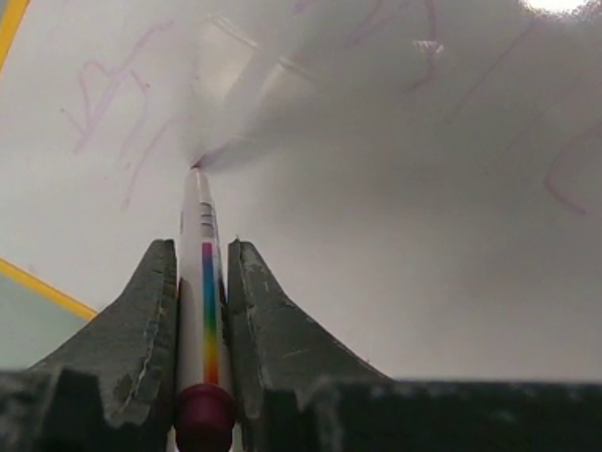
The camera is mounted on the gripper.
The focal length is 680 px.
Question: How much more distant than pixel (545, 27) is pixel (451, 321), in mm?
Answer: 72 mm.

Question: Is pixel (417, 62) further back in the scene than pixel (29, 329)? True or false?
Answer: False.

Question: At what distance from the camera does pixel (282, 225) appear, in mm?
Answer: 236 mm.

